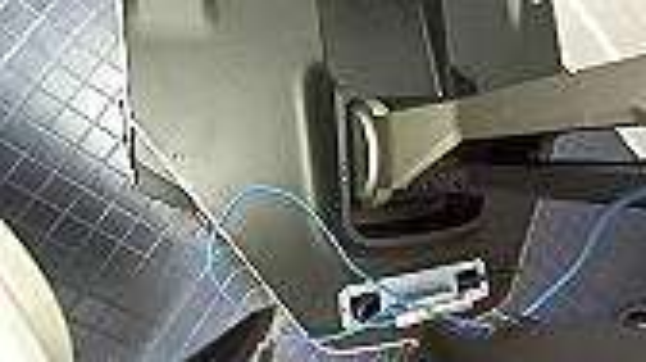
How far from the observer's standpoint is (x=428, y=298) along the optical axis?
1.426 feet

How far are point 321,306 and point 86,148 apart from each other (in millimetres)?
475

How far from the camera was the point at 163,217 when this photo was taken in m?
0.626

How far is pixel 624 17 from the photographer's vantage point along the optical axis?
2.578ft

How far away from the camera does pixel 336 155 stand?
420mm

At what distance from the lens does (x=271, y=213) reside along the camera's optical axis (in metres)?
0.397

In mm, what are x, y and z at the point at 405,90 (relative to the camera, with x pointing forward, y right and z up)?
(509, 129, 148)

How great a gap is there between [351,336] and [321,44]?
362 mm

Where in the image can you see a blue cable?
(228, 209)

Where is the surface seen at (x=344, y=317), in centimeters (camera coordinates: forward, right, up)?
(41.3, 3.1, -15.2)

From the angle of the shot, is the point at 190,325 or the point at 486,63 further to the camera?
the point at 190,325

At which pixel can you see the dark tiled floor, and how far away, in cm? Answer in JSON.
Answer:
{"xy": [59, 194], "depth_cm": 56.5}

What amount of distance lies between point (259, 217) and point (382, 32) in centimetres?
33.4

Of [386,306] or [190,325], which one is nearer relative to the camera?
[386,306]

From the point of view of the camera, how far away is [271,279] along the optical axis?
1.302 ft

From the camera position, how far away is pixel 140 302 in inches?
24.36

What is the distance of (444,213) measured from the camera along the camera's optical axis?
47.0 cm

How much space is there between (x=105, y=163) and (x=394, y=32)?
519 mm
